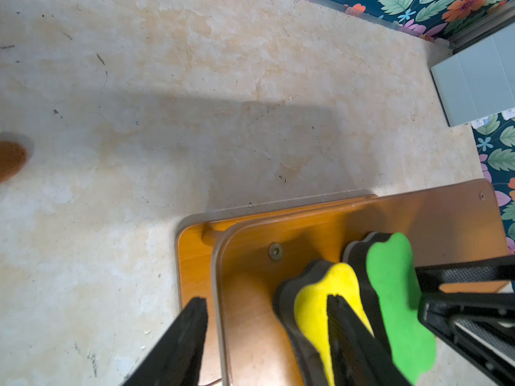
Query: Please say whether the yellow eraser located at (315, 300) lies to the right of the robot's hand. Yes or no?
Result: yes
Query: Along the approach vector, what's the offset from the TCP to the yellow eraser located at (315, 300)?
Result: About 0.3 inches along the axis.
